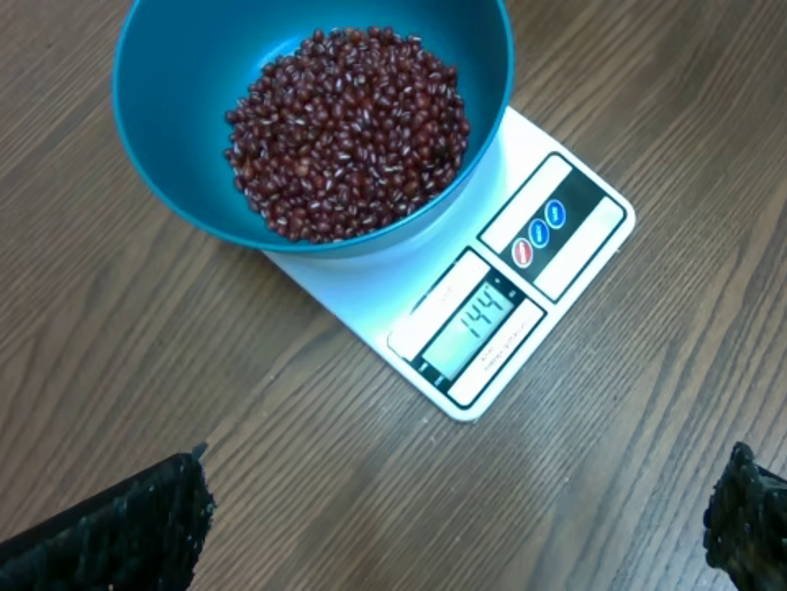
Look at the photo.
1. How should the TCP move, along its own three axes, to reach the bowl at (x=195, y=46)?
Left 13.2 cm, up 6.8 cm, forward 21.1 cm
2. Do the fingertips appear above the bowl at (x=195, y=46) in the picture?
No
